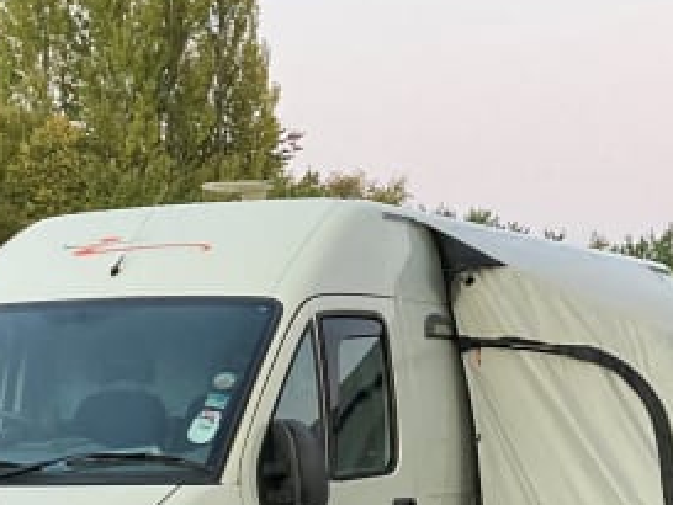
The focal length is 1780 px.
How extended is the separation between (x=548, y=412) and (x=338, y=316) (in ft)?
3.86

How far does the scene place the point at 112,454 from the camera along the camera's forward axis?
6.92m

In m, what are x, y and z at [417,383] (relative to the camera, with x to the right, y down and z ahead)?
(0.37, 0.60, 8.11)

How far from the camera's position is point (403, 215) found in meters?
8.39

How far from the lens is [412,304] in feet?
27.0

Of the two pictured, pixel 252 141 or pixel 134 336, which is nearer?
pixel 134 336

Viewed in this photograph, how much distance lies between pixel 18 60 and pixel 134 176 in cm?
1027

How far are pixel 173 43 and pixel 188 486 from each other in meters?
51.1

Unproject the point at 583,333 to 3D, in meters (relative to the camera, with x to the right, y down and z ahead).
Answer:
(1.13, 0.37, 8.13)

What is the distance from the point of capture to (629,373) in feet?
26.2

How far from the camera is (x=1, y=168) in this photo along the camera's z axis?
5627 cm

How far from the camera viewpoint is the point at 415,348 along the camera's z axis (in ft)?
26.7

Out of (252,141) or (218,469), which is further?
(252,141)

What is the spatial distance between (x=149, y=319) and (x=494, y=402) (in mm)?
1763

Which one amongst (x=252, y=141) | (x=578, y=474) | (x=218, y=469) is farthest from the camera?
(x=252, y=141)

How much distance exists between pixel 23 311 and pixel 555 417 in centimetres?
244

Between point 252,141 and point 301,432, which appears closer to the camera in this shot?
point 301,432

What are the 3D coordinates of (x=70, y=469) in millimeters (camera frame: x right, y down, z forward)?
(-1016, 831, 6867)

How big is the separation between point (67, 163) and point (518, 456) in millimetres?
46748

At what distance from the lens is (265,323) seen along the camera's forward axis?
7324 mm

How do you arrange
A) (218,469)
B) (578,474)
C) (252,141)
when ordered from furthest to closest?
(252,141)
(578,474)
(218,469)

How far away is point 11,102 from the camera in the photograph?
60202 mm

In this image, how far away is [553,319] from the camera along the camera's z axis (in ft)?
26.9
